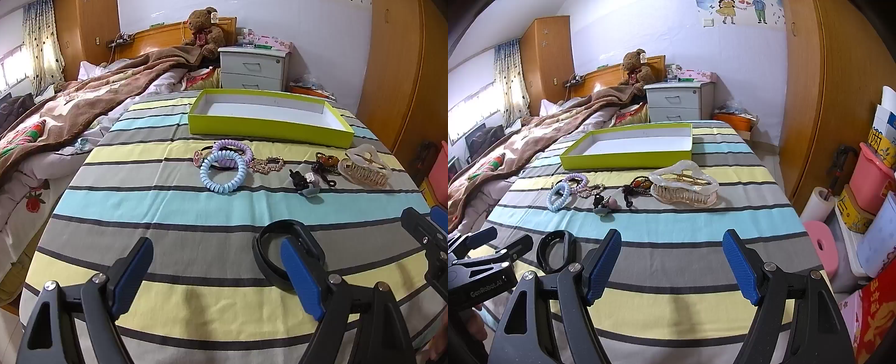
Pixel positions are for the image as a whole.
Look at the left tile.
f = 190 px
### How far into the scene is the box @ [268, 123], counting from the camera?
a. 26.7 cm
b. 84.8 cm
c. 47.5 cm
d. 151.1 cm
a

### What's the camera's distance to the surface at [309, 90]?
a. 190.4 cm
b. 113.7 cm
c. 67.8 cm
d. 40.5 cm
b

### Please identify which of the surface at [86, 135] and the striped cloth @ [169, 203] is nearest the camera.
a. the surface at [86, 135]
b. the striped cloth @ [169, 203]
b

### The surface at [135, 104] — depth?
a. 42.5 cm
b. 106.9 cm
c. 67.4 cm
a

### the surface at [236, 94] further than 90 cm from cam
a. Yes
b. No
b

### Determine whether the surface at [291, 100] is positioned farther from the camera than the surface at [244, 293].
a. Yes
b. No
a

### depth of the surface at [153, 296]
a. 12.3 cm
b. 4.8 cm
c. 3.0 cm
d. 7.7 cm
a

